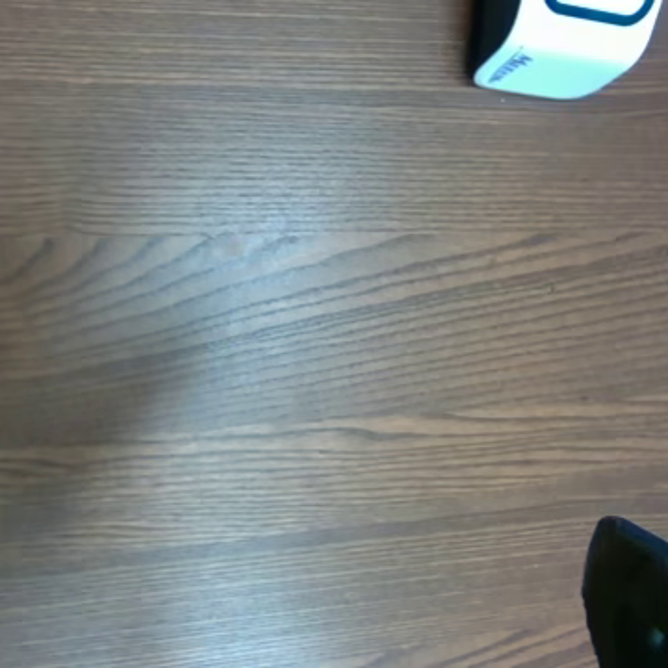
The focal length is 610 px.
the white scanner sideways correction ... Right: 17.2 cm
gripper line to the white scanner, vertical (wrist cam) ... Up: 7.0 cm
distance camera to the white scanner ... 34.6 cm
